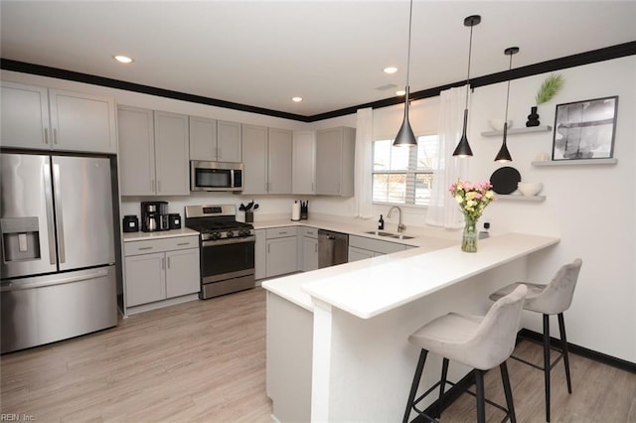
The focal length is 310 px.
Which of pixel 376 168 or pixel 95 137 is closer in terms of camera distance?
pixel 95 137

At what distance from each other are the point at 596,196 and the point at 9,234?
5096 mm

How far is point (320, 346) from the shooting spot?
1460 millimetres

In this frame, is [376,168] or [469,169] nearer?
[469,169]

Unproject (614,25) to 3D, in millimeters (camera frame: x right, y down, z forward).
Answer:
(2130, -1338, 2223)

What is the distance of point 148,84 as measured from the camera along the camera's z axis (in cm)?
381

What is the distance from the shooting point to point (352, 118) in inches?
190

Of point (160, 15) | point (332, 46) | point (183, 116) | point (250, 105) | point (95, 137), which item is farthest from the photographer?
point (250, 105)

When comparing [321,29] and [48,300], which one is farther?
[48,300]

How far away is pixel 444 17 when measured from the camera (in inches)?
83.9

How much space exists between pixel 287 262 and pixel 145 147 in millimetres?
2481

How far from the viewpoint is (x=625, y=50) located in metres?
2.52

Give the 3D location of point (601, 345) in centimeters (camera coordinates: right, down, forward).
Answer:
(253, 119, 276)

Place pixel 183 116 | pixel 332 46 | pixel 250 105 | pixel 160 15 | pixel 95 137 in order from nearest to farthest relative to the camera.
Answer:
1. pixel 160 15
2. pixel 332 46
3. pixel 95 137
4. pixel 183 116
5. pixel 250 105

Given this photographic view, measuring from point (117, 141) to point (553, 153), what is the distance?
171 inches

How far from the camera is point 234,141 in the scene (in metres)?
4.43

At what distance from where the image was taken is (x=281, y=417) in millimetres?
1964

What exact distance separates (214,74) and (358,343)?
123 inches

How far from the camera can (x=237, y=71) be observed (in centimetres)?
328

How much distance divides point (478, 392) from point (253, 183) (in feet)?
12.7

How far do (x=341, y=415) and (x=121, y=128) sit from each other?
363cm

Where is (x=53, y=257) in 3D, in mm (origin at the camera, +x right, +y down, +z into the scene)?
(-2426, 423, 2836)

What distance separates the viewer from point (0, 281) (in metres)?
2.64
